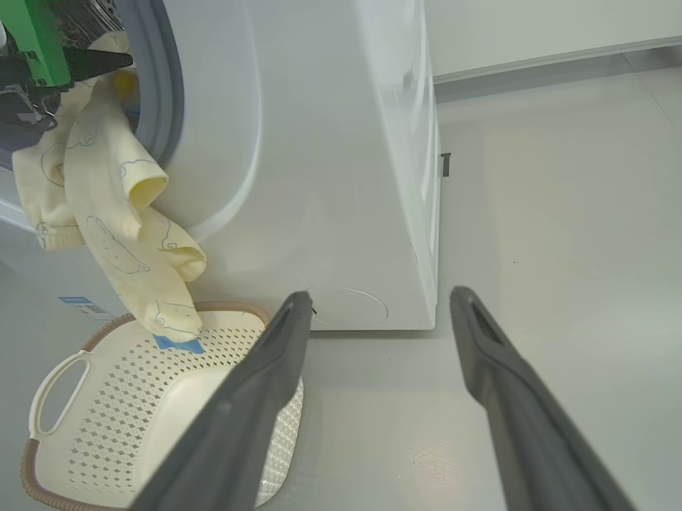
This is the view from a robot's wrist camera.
Give the depth of the grey gasket at x=166, y=93 relative to the camera. (in centimeters) 27.9 cm
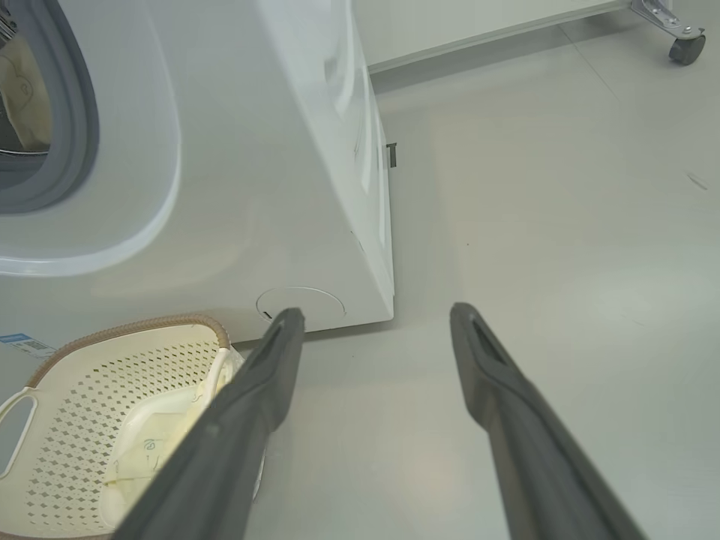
Give the depth of the white washing machine at x=259, y=188 relative to the camera. (in centimeters) 31.3 cm
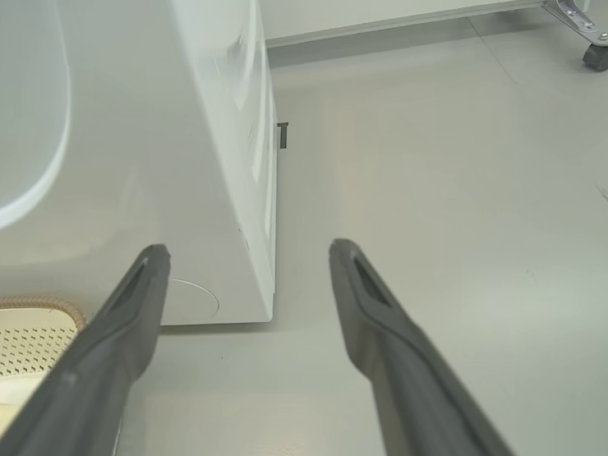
Give the depth of the white washing machine at x=121, y=113 relative to the camera. (in centimeters) 25.5 cm
